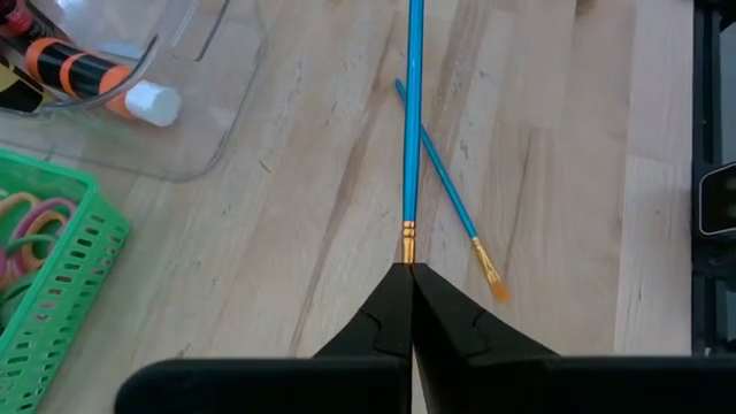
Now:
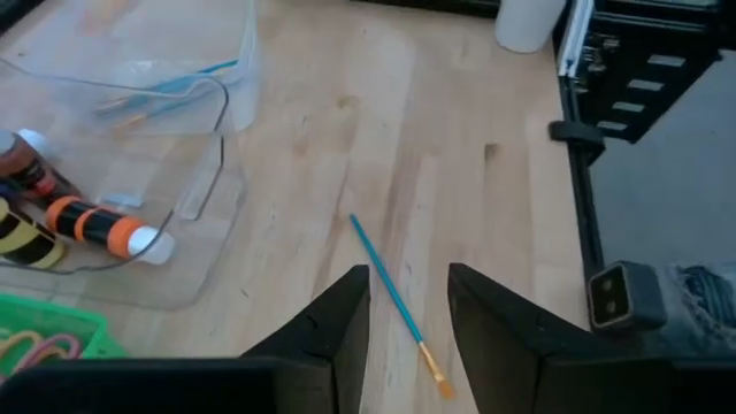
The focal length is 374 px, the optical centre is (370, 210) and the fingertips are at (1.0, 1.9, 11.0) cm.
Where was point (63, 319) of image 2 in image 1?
[62, 182]
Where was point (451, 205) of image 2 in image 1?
[525, 74]
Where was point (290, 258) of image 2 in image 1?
[319, 129]
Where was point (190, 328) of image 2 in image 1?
[201, 204]
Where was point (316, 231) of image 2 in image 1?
[352, 99]
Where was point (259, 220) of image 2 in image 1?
[281, 81]
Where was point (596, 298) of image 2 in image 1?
[707, 201]
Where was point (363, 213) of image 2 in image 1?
[411, 79]
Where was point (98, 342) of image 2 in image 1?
[89, 205]
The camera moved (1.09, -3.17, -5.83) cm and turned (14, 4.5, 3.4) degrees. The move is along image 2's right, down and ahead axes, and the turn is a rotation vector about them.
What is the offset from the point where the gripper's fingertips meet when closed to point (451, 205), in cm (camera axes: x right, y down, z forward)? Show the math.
Match in image 1: (525, 74)
Lens distortion: small
With the camera's turn undone = (525, 74) rotated by (-14, -4.5, -3.4) degrees = (479, 166)
Disparity in y = 166 − 205 = -39 px
Pixels from centre = 166 − 210 = -44 px
Depth = (focal length × move down − pixels from centre × move ahead) ÷ disparity = (374 × (-3.17) − (-44) × (-5.83)) ÷ (-39) = (-1185.58 − 256.52) ÷ (-39) = -1442.1 ÷ (-39) = 37.0 cm
Right of the camera = (x − centre x) × depth ÷ focal length = (451 − 370) × 37.0 ÷ 374 = 8.0 cm
Down from the camera = (y − centre y) × depth ÷ focal length = (205 − 210) × 37.0 ÷ 374 = -0.5 cm
Offset = (right, down, depth) − fingertips = (8.0, -0.5, 37.0) − (1.0, 1.9, 11.0) = (7.0, -2.4, 26.0) cm
Between the fingers? no
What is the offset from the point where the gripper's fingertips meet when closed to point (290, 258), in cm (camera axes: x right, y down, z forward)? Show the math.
Match in image 1: (319, 129)
Lens distortion: small
With the camera's turn undone = (319, 129) rotated by (-14, -4.5, -3.4) degrees = (288, 225)
Disparity in y = 225 − 258 = -33 px
Pixels from centre = 225 − 210 = 15 px
Depth = (focal length × move down − pixels from centre × move ahead) ÷ disparity = (374 × (-3.17) − 15 × (-5.83)) ÷ (-33) = (-1185.58 − (-87.45)) ÷ (-33) = -1098.13 ÷ (-33) = 33.3 cm
Right of the camera = (x − centre x) × depth ÷ focal length = (290 − 370) × 33.3 ÷ 374 = -7.1 cm
Down from the camera = (y − centre y) × depth ÷ focal length = (258 − 210) × 33.3 ÷ 374 = 4.3 cm
Offset = (right, down, depth) − fingertips = (-7.1, 4.3, 33.3) − (1.0, 1.9, 11.0) = (-8.1, 2.4, 22.3) cm
Between the fingers? no
